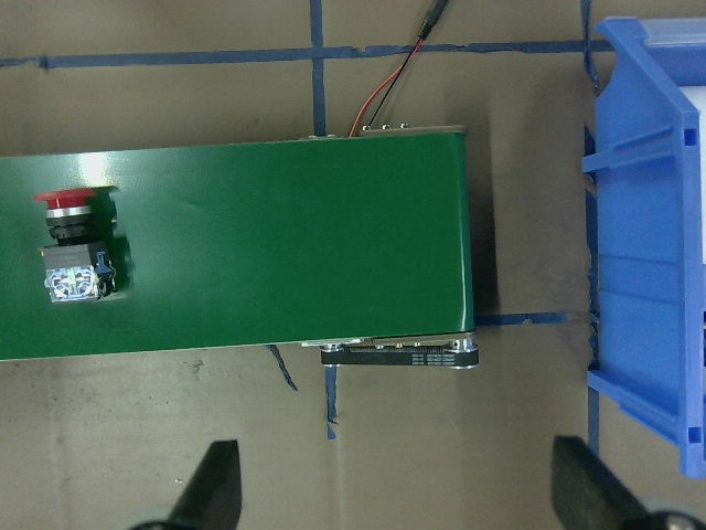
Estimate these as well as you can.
the surface at (309, 116) ↔ the surface at (351, 271) distance ... 15.2 centimeters
the surface at (671, 242) camera range ... 34.4 centimeters
the surface at (295, 230) camera distance ... 38.3 centimeters
closest to lens, the surface at (309, 116) or the surface at (364, 260) ... The surface at (364, 260)
shallower of the surface at (273, 470) and the surface at (351, 271) ... The surface at (351, 271)
